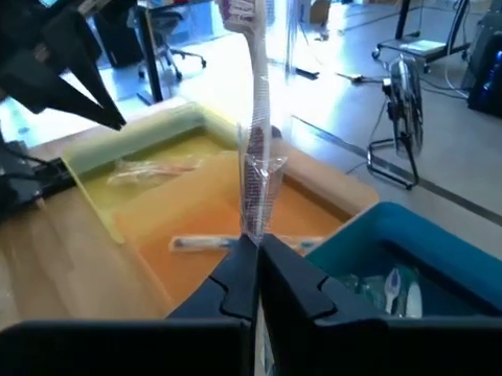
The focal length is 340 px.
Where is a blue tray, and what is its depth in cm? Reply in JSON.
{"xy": [486, 283], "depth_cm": 31.7}
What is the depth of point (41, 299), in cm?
37.3
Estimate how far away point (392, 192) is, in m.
1.727
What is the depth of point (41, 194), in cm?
49.5
